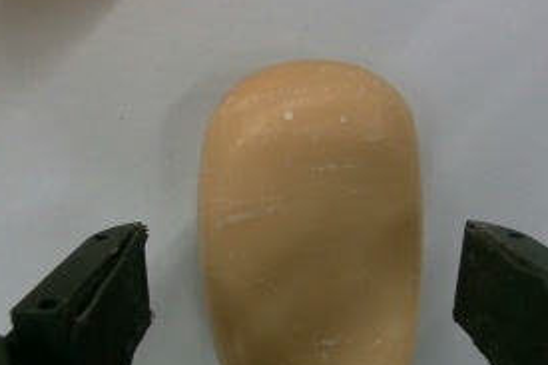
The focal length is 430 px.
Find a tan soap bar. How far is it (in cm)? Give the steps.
Location: (311, 188)
Endpoints: (199, 244), (420, 236)
Size in the image = sqrt((420 - 199)**2 + (244 - 236)**2) = 221 px
True size ~ 4.4 cm
Depth = focal length * true size / size in the image = 430 * 4.4 / 221 = 8.6 cm
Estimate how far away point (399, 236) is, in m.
0.083
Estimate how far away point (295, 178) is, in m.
0.092
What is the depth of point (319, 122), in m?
0.092
